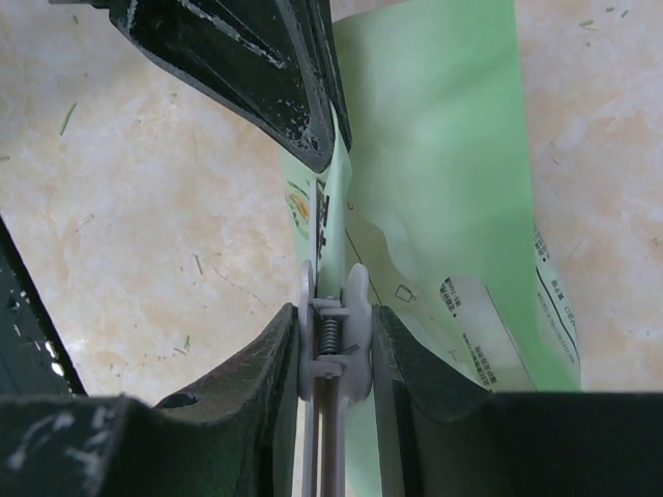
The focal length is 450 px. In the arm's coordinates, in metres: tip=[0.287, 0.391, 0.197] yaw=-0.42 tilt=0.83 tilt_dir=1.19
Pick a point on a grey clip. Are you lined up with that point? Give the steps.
Grey clip: pixel (333, 343)
Going straight down, the gripper lands at: (341, 313)
Offset right in the picture ≈ -0.003 m
Offset up in the picture ≈ -0.009 m
Picture right, in the arm's axes = (cos(yaw), sin(yaw)) = (cos(-0.42), sin(-0.42)) = (0.913, -0.408)
Picture up, in the arm's axes = (-sin(yaw), cos(yaw)) = (0.408, 0.913)
Move = offset right · picture right + offset up · picture up = -0.003 · (0.913, -0.408) + (-0.009) · (0.408, 0.913) = (-0.006, -0.007) m
New position = tip + move = (0.287, 0.391) + (-0.006, -0.007) = (0.281, 0.384) m
Length of the move = √((-0.006)² + (-0.007)²) = 0.009 m
Lined up (within 0.02 m)? 0.009 < 0.02, so yes
